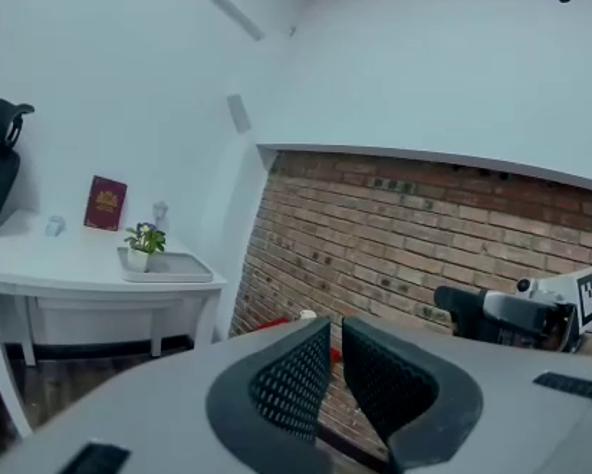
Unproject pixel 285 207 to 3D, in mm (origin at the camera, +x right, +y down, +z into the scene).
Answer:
(-62, -163, 1207)

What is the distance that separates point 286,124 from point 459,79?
85.0 centimetres

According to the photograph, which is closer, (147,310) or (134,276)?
(134,276)

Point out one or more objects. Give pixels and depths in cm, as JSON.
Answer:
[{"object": "flower", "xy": [142, 243], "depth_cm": 58.9}]

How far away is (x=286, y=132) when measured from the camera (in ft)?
3.493

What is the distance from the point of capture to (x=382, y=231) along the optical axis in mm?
847

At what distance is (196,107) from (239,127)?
280 millimetres

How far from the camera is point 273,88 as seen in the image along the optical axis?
120.8 centimetres

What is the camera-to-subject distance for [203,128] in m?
1.098

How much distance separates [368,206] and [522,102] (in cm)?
73.9

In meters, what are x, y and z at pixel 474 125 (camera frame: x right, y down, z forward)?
(0.608, -0.378, 0.532)

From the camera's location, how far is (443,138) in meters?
0.601

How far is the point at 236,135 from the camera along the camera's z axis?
1247 millimetres

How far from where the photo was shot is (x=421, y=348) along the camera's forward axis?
6.9cm

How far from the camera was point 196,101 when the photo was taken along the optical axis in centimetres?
101.4

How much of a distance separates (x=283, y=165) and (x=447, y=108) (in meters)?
0.917

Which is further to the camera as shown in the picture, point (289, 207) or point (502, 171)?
point (289, 207)
